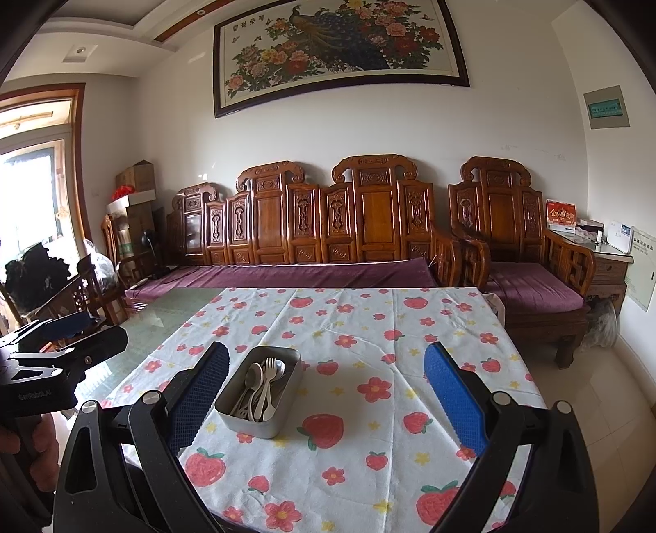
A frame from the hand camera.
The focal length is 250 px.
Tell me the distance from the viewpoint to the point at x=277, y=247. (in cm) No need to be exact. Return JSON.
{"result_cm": 165}
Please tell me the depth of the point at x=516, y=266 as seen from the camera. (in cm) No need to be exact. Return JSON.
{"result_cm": 117}
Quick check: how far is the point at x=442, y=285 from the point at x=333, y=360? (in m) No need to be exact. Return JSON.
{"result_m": 0.78}
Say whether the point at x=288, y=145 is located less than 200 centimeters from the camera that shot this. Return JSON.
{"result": true}
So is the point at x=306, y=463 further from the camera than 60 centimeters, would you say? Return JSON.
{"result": false}
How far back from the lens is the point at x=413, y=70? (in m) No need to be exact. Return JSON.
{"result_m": 1.12}
